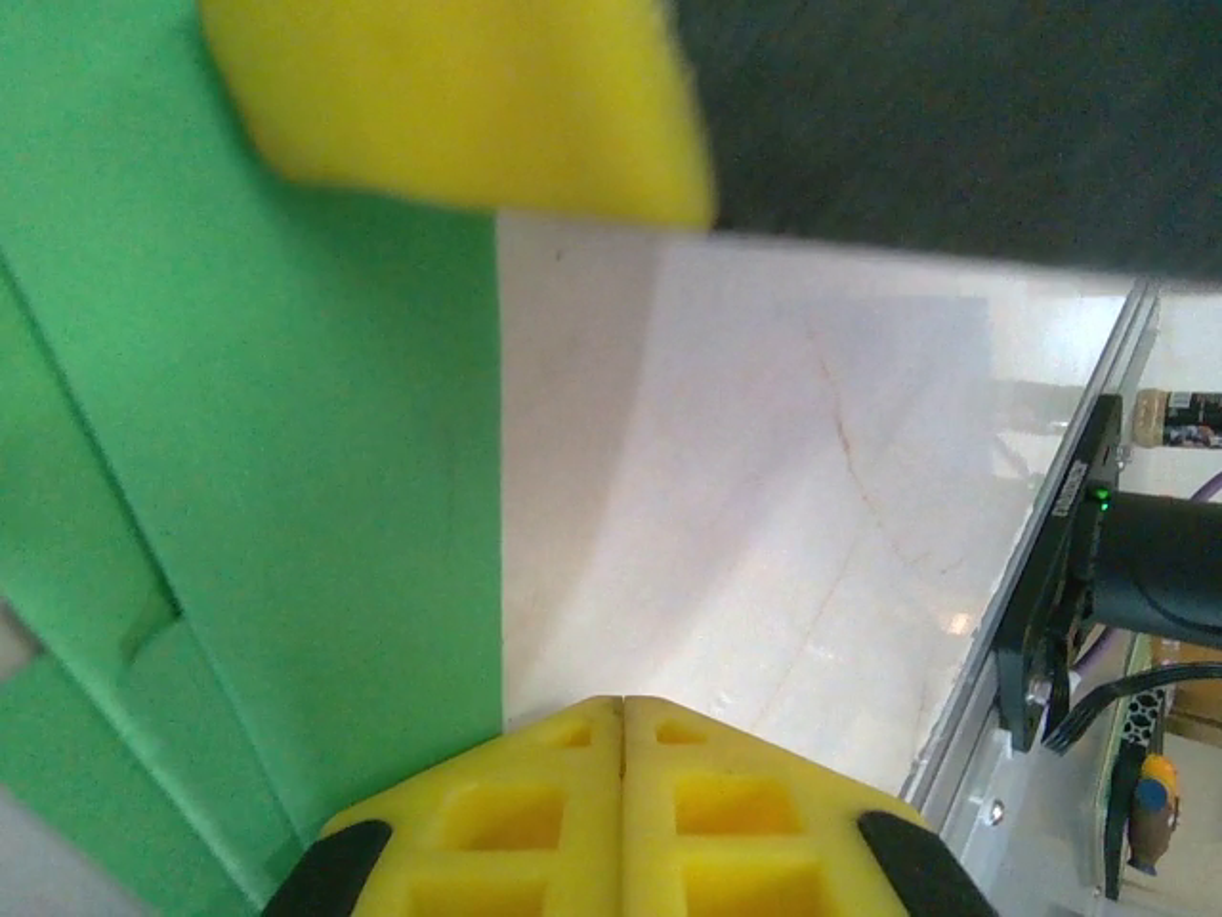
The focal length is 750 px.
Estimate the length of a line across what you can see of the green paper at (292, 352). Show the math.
True size ≈ 4.1 cm
Edge pixels: (100, 448), (494, 253)
Size in the image = sqrt((494 - 100)^2 + (448 - 253)^2) = 440 px
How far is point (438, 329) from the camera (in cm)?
7.6
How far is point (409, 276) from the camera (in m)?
0.073
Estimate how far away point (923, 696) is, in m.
0.217
